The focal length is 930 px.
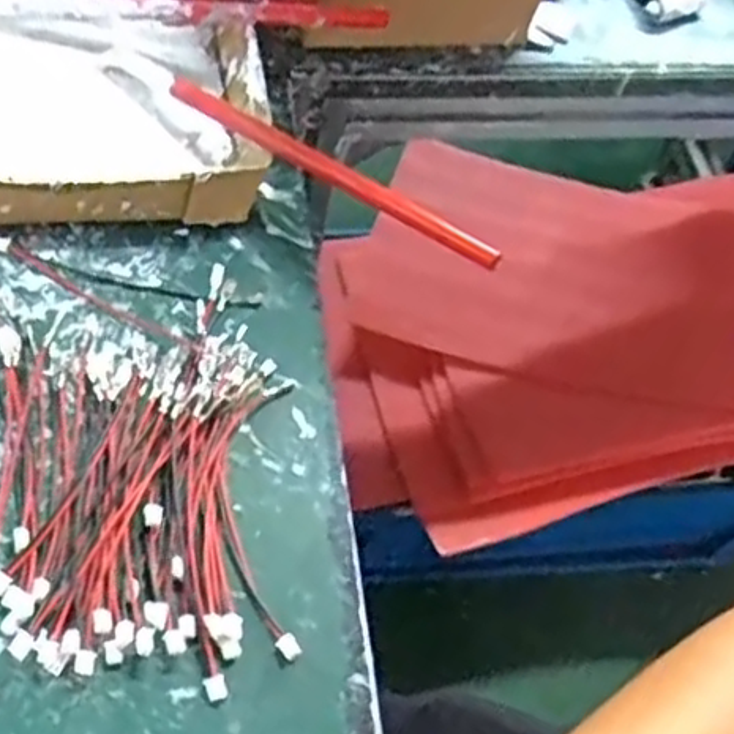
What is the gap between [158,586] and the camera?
0.361 m

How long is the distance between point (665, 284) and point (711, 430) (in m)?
0.229

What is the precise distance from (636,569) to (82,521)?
991 millimetres

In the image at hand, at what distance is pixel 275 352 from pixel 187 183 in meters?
0.092

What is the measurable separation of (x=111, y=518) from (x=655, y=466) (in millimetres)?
635

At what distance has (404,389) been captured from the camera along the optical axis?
3.319 feet

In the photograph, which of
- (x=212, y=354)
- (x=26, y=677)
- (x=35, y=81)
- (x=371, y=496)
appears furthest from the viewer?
(x=371, y=496)

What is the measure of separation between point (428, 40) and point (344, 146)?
0.081m

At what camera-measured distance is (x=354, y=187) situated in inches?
17.09

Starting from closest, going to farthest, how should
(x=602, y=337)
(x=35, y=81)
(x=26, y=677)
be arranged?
1. (x=26, y=677)
2. (x=35, y=81)
3. (x=602, y=337)

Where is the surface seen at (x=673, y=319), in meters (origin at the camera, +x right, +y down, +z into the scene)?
(0.331, -0.050, 1.078)

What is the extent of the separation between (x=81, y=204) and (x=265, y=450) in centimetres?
15.6

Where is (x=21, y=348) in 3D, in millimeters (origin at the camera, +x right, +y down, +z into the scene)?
(-160, -9, 414)

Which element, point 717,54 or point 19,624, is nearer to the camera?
point 19,624

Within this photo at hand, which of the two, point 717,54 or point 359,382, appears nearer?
point 717,54

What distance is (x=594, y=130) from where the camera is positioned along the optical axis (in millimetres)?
634

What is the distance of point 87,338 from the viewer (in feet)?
1.375

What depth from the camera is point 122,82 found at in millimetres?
518

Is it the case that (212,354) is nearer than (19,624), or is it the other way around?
(19,624)

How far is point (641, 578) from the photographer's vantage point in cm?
124.5

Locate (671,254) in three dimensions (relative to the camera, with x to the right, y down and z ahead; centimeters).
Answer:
(32.9, -12.2, 108.1)

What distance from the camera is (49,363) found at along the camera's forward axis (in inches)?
16.19

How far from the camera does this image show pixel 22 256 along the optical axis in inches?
17.46
